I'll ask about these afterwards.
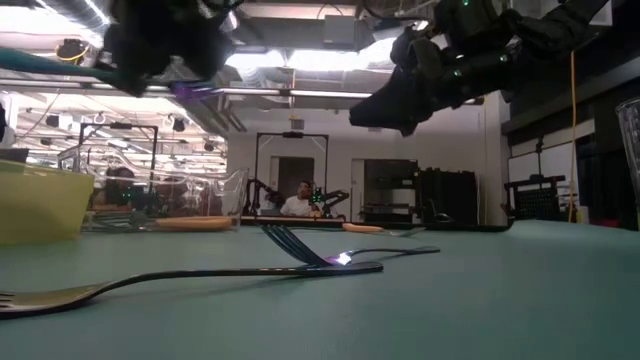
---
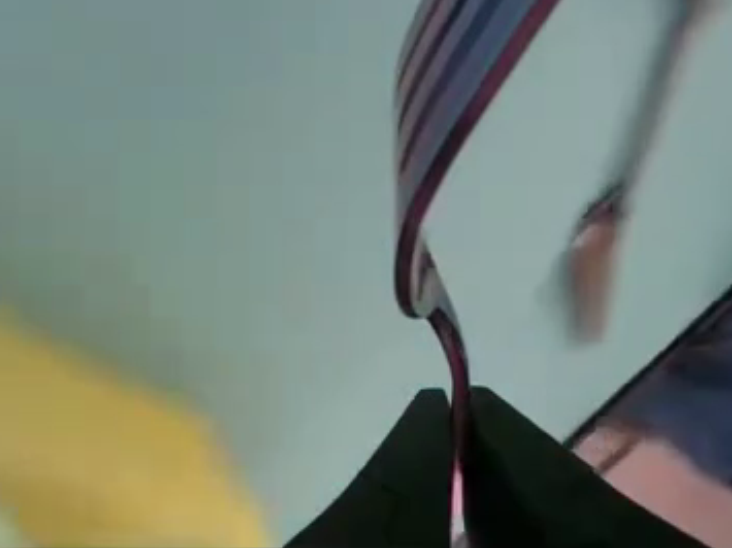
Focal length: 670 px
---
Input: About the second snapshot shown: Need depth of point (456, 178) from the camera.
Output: Roughly 25 centimetres
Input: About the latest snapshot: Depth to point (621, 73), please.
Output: Roughly 26 centimetres
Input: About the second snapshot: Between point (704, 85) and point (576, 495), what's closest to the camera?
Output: Point (576, 495)
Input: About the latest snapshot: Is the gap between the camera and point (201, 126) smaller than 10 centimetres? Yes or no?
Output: No
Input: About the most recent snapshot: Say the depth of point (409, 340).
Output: Roughly 29 centimetres
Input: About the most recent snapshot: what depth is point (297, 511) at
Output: Roughly 31 centimetres
